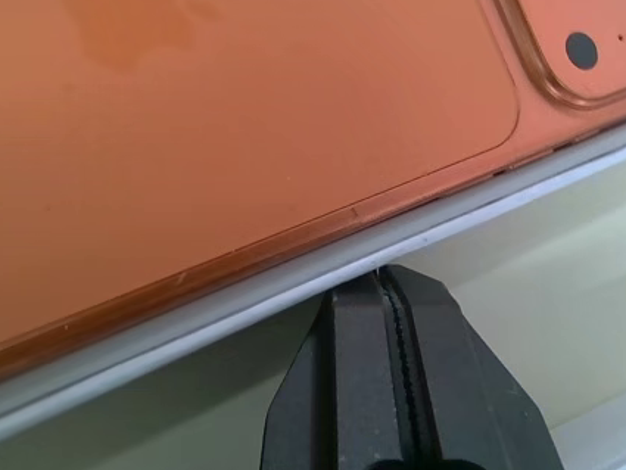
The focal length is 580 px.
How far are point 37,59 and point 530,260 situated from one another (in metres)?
0.09

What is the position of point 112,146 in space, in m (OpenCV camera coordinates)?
(-0.026, -0.012, 0.077)

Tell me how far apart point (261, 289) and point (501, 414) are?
0.04 m

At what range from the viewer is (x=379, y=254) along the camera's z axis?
8.3 cm

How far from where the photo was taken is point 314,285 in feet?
0.26

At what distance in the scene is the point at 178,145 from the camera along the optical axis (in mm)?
78

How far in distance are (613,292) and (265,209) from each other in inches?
2.92

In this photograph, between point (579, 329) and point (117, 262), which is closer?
point (117, 262)

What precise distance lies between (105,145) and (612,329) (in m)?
0.10

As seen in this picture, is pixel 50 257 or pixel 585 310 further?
pixel 585 310

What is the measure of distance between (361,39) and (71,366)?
0.200ft

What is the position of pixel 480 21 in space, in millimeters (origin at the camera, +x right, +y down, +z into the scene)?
(26, -33, 91)

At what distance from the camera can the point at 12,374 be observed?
0.236ft

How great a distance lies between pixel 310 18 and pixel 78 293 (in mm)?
50

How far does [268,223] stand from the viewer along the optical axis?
7.8cm

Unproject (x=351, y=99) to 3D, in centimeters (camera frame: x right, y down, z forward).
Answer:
(0.5, -1.9, 8.3)

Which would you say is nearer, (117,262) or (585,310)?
(117,262)

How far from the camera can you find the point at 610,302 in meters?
0.11

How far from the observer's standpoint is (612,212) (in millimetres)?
115

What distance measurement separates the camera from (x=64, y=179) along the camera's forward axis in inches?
2.95

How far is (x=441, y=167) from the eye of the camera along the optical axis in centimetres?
8.4
